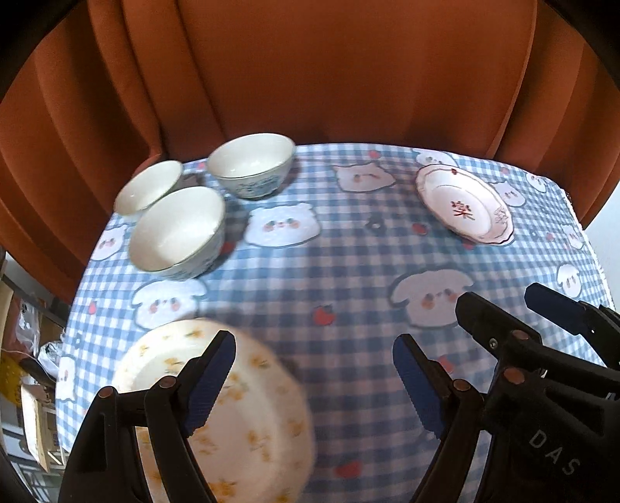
Compare point <266, 329> with point <408, 156>: which one is closer to the camera?
point <266, 329>
Does point <236, 76> fall at a range of less than 20 inches from the camera? Answer yes or no.
yes
Give the depth of point <441, 341> relative to the camera. Measure in inches. Roughly is fine. Say it as you would aloud.
nine inches
Which sits further from the lens, point <316, 337> or point <266, 201>?
point <266, 201>
Depth of point <352, 355> from the viewer? Measure in inches. Roughly is fine. Say it as you would aloud.
nine inches
